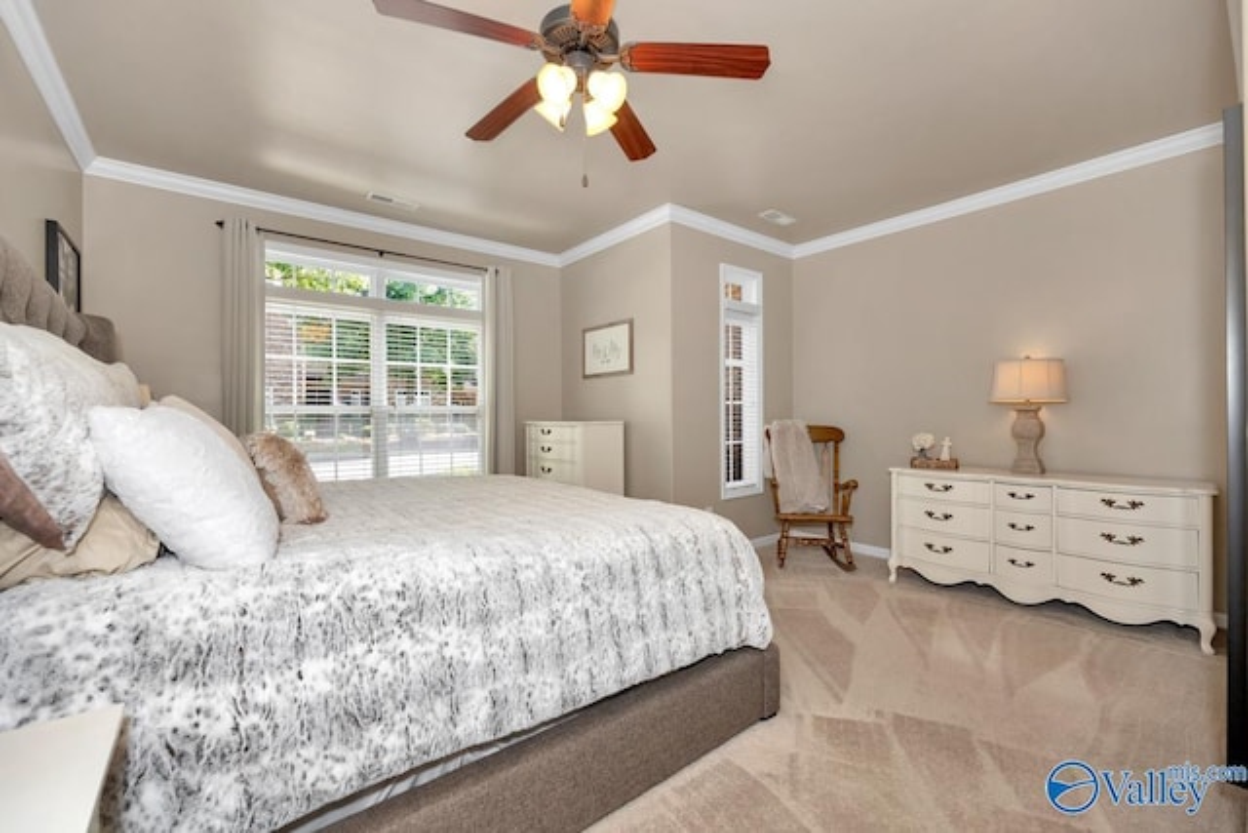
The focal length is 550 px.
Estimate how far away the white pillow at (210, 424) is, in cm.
181.3
